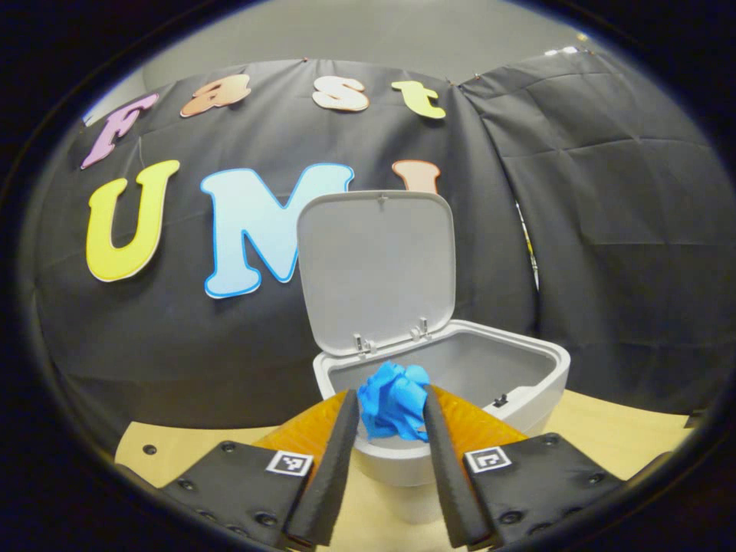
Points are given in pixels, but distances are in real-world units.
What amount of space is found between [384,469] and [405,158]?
2.787 ft

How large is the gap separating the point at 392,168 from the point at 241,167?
0.441 meters

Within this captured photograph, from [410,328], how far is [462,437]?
0.869 ft

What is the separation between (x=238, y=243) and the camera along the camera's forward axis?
0.489 metres

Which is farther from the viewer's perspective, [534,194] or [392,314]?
[534,194]

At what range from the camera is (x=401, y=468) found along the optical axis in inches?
4.34

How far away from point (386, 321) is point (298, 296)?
11.27 inches

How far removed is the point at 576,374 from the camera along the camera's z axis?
0.538 metres

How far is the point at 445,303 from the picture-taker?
36.0cm

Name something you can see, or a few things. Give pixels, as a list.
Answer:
- open bin (509, 361)
- paper (393, 399)

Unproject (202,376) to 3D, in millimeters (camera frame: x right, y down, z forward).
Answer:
(-396, 259, 436)

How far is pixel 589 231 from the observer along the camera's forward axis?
54.7 cm

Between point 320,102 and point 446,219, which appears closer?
point 446,219

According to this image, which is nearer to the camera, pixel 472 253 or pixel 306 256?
pixel 306 256

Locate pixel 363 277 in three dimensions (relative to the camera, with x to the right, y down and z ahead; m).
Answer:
(-0.005, 0.003, 0.302)

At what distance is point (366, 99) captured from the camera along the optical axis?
25.37 inches

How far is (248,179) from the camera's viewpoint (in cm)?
49.4

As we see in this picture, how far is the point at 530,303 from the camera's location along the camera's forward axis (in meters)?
0.786
